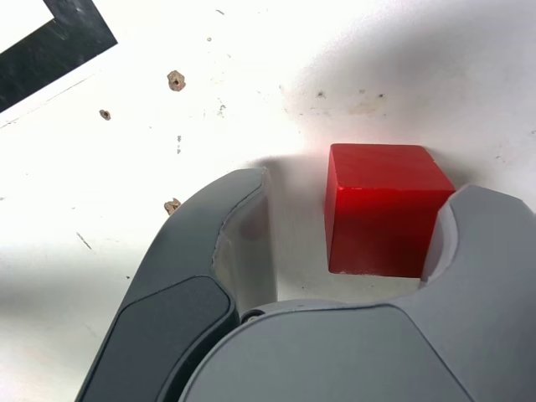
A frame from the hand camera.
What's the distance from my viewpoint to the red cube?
~11.0 cm

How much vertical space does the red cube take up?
~4.2 cm

